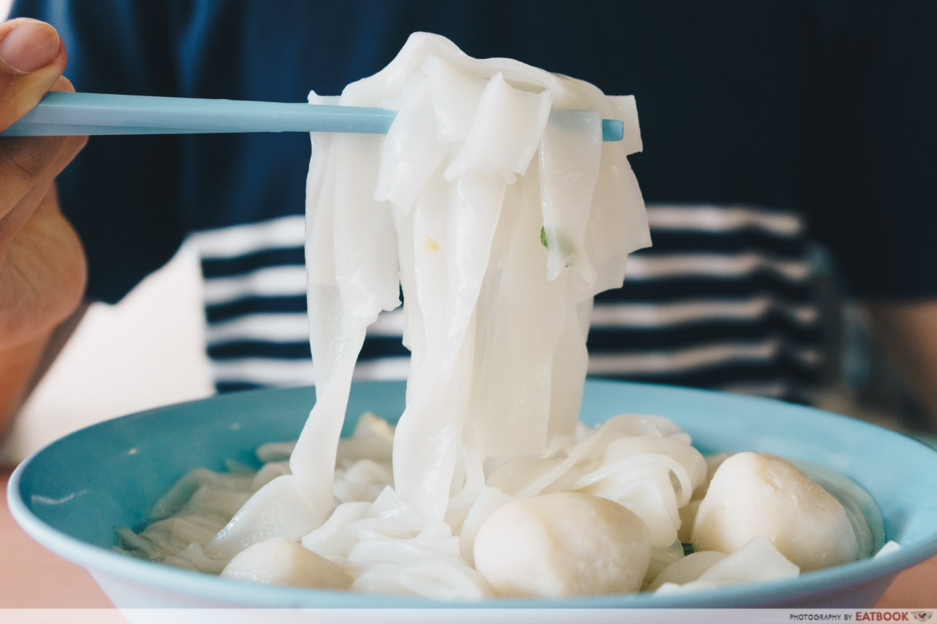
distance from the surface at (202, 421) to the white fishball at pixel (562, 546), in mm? 140 mm
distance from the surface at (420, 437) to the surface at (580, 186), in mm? 80 mm
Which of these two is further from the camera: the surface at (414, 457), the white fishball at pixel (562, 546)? the surface at (414, 457)
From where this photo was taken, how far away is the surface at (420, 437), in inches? 11.5 in
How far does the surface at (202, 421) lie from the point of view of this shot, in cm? 32.8 cm
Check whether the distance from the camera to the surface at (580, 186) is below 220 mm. no
